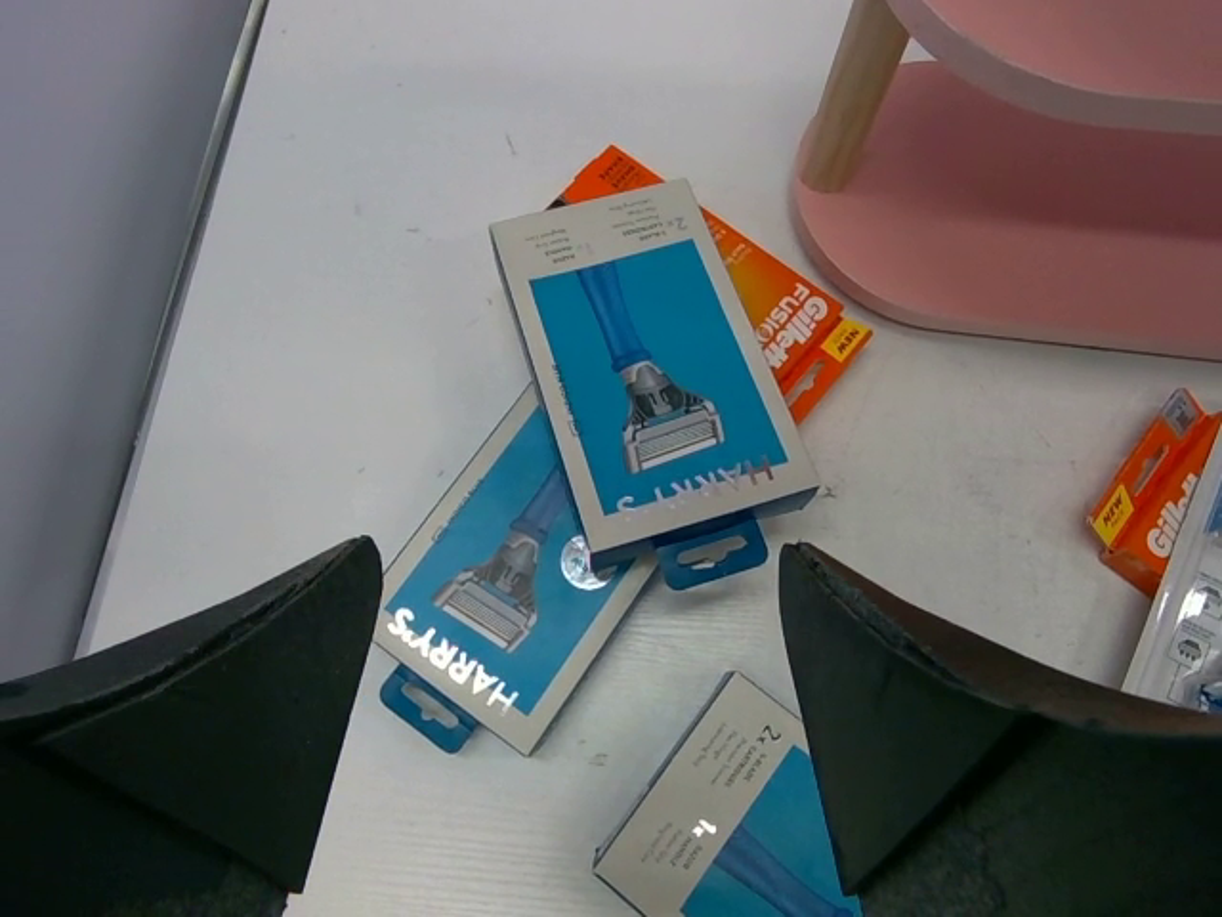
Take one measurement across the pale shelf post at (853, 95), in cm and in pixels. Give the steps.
Physical span ≈ 2.8 cm
Edge pixels: (825, 86), (879, 105)
Span in pixels = sqrt((879 - 825)^2 + (105 - 86)^2) = 57 px
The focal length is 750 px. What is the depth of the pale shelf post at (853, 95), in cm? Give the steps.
Depth = focal length * physical span / span in pixels = 750 * 2.8 / 57 = 36.8 cm
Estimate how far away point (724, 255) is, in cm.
43.3
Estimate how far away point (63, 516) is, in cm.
43.9
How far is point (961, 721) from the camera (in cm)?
7.5
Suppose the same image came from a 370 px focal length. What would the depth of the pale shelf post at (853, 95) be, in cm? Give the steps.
Depth = focal length * physical span / span in pixels = 370 * 2.8 / 57 = 18.2 cm
